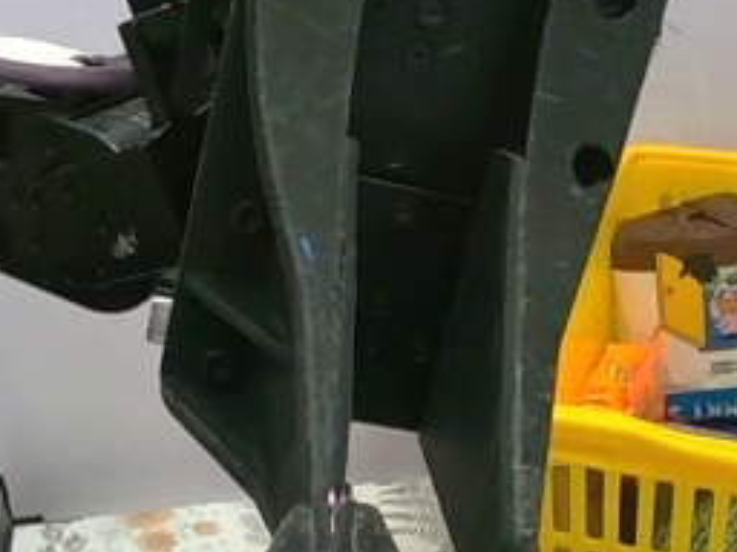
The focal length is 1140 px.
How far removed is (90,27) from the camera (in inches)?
30.43

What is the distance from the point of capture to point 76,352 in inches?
34.00

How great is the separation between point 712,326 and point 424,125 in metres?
0.606

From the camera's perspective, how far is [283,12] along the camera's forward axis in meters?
0.195

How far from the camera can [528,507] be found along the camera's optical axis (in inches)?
6.36

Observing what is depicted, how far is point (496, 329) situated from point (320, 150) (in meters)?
0.041

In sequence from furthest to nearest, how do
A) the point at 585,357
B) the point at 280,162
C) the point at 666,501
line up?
the point at 585,357
the point at 666,501
the point at 280,162

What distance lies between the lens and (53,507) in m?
0.911

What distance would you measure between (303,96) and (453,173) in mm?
41

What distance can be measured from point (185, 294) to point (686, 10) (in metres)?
0.731

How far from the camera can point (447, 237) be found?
0.223 m

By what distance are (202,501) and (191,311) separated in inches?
27.41

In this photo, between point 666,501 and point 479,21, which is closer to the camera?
point 479,21

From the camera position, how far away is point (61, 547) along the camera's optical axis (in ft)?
2.669

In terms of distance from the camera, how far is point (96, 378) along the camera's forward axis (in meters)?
0.876

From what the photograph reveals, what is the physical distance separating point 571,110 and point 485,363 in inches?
1.96

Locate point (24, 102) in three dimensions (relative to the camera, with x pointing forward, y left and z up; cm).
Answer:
(33.5, 10.1, 5.1)

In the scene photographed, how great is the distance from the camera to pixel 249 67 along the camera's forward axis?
19.5 centimetres

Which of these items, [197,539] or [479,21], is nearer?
[479,21]

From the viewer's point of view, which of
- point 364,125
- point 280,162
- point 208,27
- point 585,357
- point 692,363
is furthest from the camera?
point 692,363

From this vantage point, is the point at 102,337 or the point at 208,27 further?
the point at 102,337

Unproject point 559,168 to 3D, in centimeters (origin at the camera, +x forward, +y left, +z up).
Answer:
(19.9, -3.3, 1.8)

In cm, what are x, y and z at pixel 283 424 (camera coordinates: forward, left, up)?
(18.6, 1.4, -2.5)
